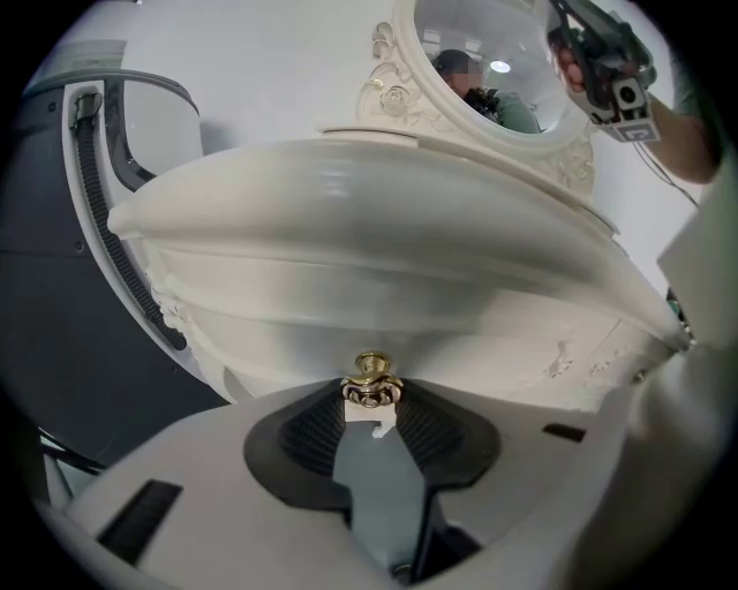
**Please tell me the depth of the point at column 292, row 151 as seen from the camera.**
about 1.9 inches

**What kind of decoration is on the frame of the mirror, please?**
Carved floral scrollwork

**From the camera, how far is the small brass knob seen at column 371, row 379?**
about 3.4 inches

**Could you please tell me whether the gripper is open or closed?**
It is partly open, with a gap between its two dark jaws.

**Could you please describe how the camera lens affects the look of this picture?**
Strong fisheye distortion with dark corners

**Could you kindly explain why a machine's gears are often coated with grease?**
Grease reduces friction and wear between the gear teeth as they turn.

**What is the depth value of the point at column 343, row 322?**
about 3.5 inches

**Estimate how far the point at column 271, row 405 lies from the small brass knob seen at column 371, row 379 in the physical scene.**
about 2.0 inches

